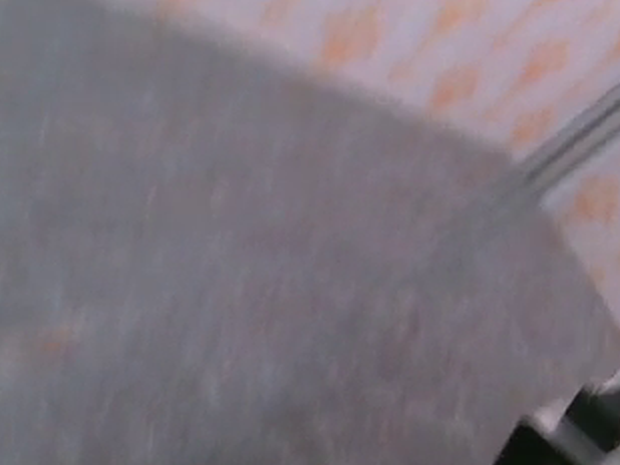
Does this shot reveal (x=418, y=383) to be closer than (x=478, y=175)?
Yes

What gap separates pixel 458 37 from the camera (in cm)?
65.7

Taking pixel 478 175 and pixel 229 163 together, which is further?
pixel 478 175

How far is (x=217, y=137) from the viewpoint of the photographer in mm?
455

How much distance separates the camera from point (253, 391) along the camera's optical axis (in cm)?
33.9

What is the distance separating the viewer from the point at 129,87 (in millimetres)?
428

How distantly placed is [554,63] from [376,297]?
384 millimetres

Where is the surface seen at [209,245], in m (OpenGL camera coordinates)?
(-0.049, -0.007, -0.385)

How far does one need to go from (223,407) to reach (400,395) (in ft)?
0.41

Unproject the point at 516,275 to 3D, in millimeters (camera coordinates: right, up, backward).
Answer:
(166, -35, -636)

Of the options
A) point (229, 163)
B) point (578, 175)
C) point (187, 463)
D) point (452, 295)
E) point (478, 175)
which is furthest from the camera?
point (578, 175)

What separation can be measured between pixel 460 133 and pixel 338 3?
0.24 metres

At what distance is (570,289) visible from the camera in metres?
0.70

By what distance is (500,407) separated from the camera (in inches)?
18.89

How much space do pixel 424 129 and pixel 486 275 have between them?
164 millimetres

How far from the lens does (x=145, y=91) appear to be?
434 millimetres

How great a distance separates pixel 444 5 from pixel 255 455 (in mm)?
421

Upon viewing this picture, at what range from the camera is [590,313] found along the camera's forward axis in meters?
0.70

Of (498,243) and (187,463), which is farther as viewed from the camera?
(498,243)

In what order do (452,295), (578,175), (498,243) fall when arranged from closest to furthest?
(452,295) → (498,243) → (578,175)

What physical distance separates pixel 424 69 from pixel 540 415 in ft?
1.39

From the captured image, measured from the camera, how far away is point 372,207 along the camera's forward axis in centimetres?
53.3

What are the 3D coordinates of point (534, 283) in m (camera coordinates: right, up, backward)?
(0.185, -0.043, -0.651)
